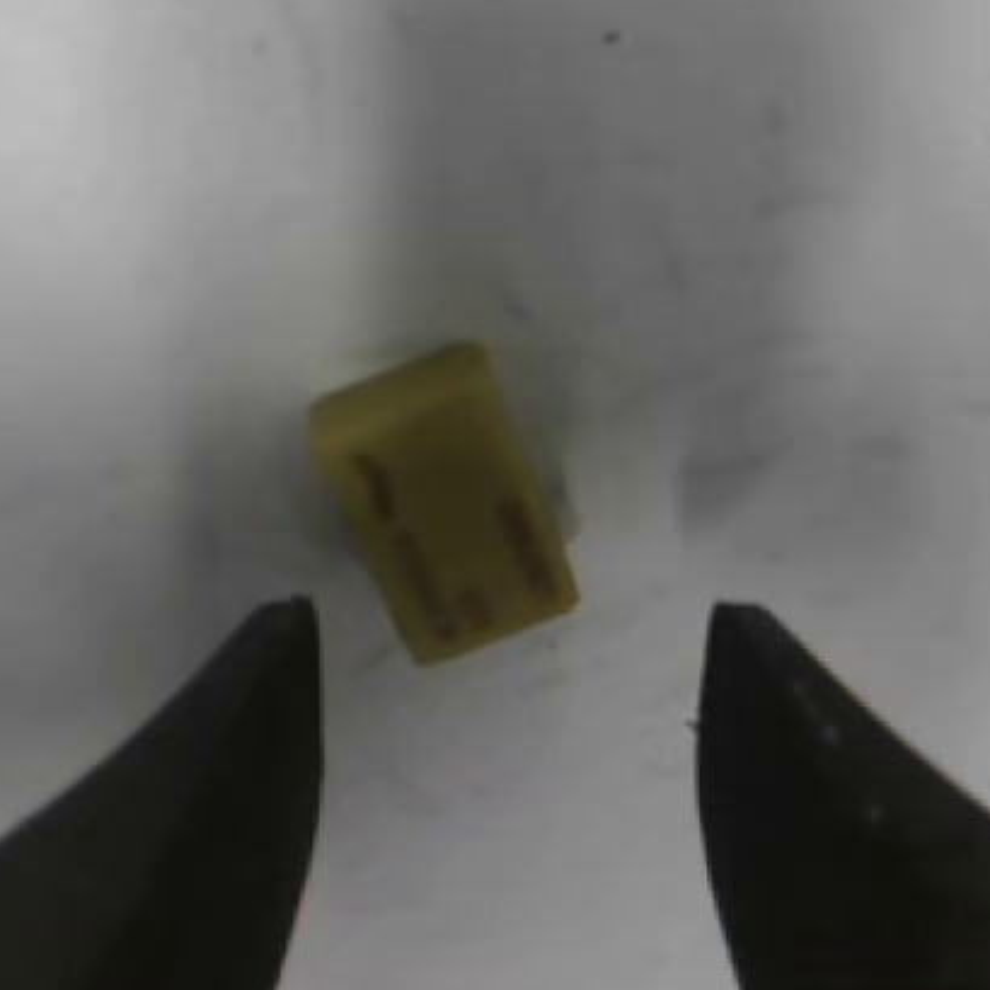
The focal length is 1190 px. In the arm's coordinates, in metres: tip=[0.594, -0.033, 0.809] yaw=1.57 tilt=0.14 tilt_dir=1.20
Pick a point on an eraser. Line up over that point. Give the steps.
Eraser: pixel (444, 499)
Where the gripper would land: (481, 578)
Error right in the picture ~ -0.005 m
Error up in the picture ~ 0.011 m
Picture right, in the arm's axes = (cos(yaw), sin(yaw)) = (cos(1.57), sin(1.57)) = (0.001, 1.000)
Picture up, in the arm's axes = (-sin(yaw), cos(yaw)) = (-1.000, 0.001)
Move = error right * picture right + error up * picture up = -0.005 * (0.001, 1.000) + 0.011 * (-1.000, 0.001) = (-0.011, -0.005) m
Target = tip + move = (0.594, -0.033) + (-0.011, -0.005) = (0.583, -0.038) m
Distance to move = sqrt((-0.011)**2 + (-0.005)**2) = 0.012 m
Lined up to begin with (within 0.02 m)? 0.012 < 0.02, so yes
